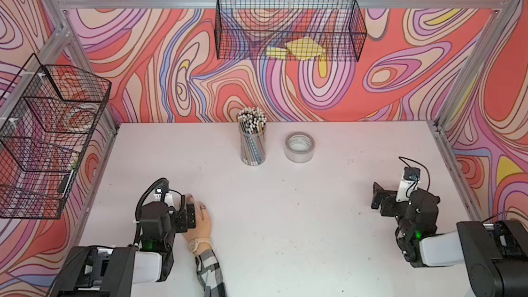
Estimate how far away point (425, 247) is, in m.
0.706
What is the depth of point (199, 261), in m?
0.858
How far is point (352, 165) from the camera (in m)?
1.123
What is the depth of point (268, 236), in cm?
95.9
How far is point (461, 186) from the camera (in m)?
1.094
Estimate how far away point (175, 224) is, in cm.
84.6
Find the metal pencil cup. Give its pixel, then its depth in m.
(252, 123), 0.985 m
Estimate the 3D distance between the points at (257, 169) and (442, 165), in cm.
60.4
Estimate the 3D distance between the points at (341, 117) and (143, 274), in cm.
88.8
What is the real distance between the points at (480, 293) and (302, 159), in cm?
67.7
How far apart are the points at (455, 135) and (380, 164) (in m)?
0.318
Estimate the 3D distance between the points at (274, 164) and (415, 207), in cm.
48.0
